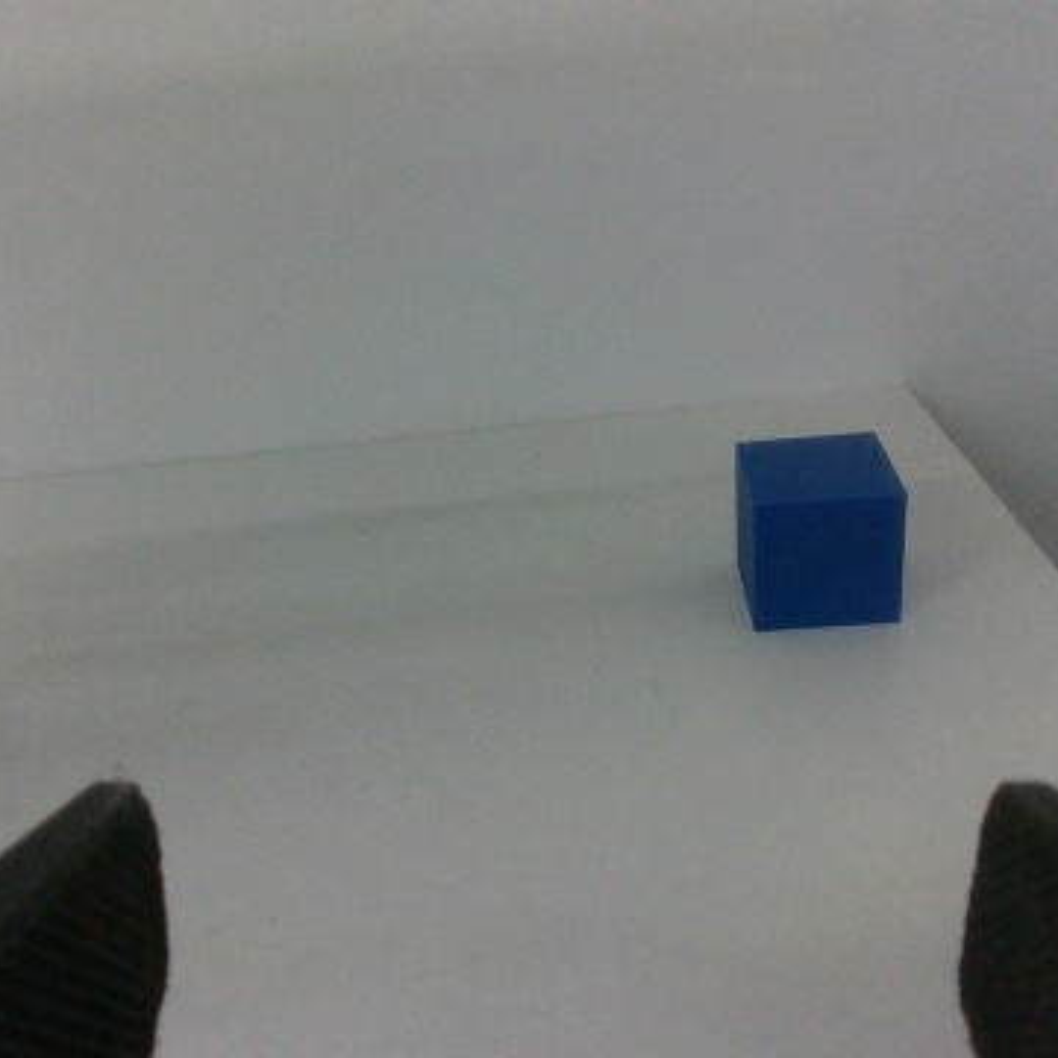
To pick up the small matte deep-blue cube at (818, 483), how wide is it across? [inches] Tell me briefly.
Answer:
The real width of the small matte deep-blue cube at (818, 483) is roughly 2.1 in.
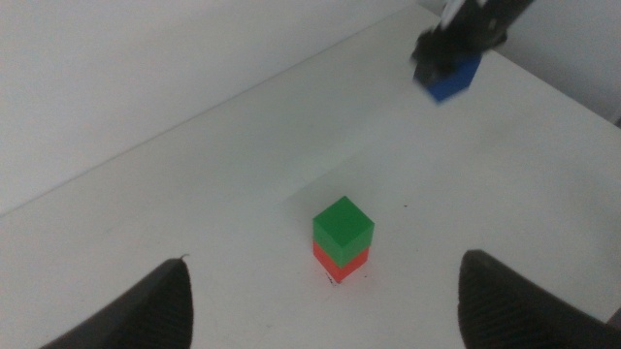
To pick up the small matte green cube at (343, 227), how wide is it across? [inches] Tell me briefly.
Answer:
The real width of the small matte green cube at (343, 227) is roughly 2.5 in.
